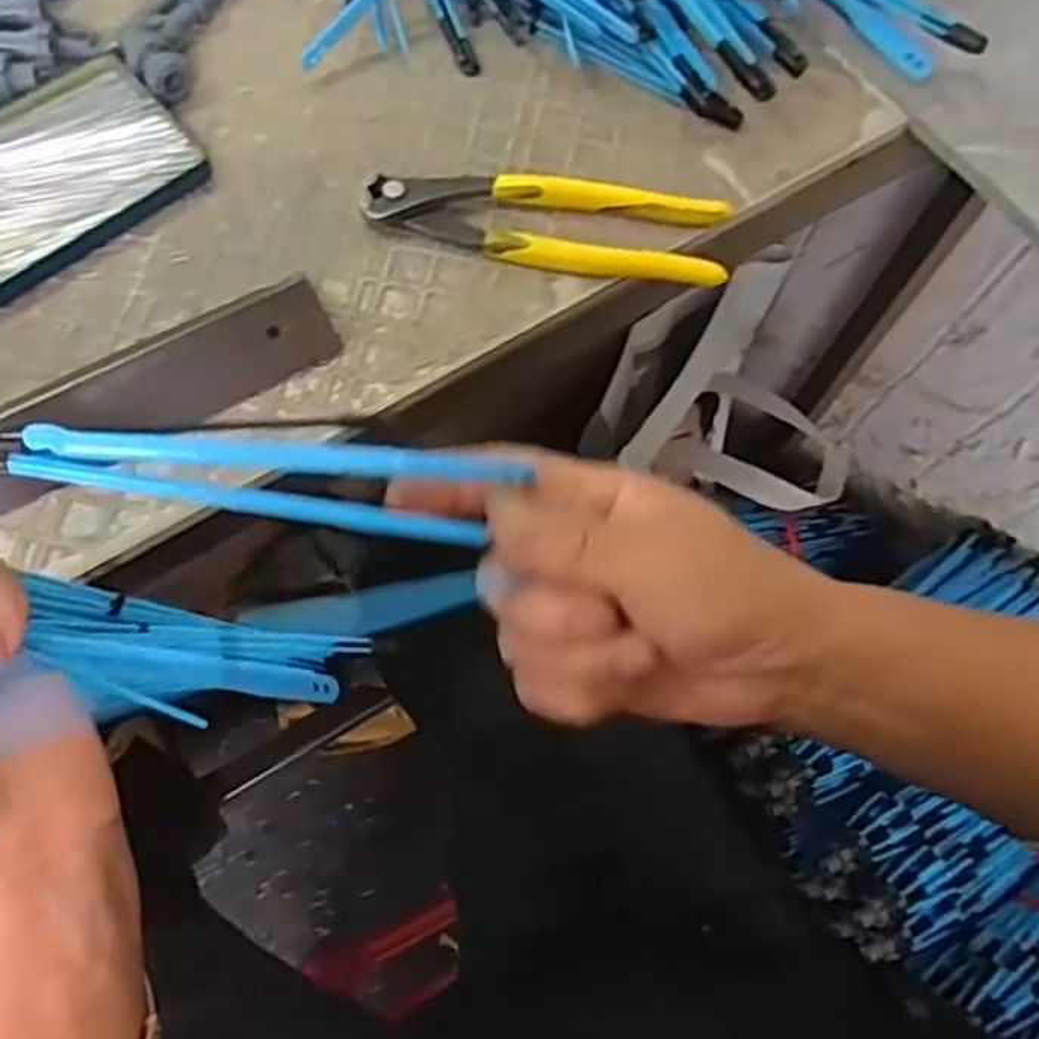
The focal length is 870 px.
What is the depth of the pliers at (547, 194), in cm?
40.3
